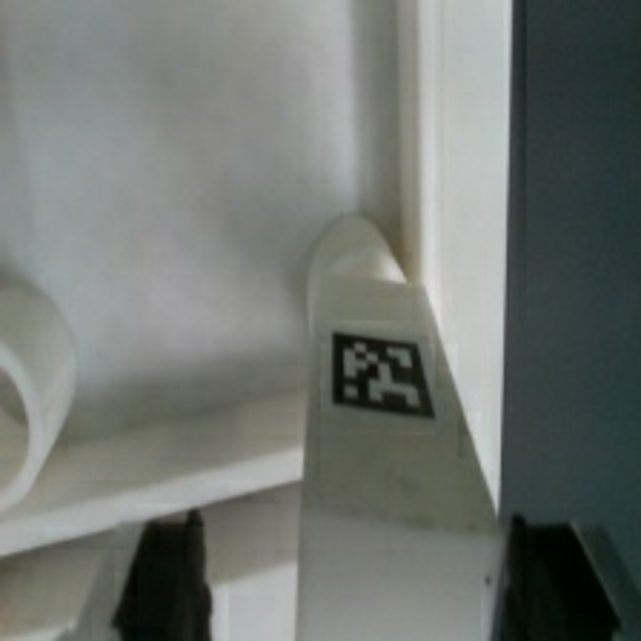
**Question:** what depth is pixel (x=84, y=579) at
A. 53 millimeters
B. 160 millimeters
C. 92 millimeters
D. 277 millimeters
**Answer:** B

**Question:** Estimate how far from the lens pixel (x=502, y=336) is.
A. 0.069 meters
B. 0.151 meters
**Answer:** B

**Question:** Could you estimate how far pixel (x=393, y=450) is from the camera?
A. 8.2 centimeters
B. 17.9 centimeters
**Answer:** A

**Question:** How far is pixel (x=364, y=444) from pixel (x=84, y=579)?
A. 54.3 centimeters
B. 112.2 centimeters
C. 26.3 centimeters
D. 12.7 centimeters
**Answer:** D

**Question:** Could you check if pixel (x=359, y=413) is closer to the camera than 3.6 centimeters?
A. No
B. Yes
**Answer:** A

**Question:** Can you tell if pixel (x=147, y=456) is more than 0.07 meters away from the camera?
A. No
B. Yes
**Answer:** B

